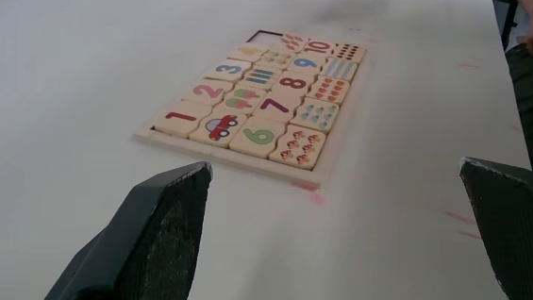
Quick check: is the tile more than 70 mm wide?
=> No.
In the camera's frame, what displacement brings the board at pixel (269,110) to where the tile at pixel (300,145) is? Give left/right, up/down and forward/back. (in mm) A rough figure will do.
=> 23 mm right, 24 mm down, 28 mm back.
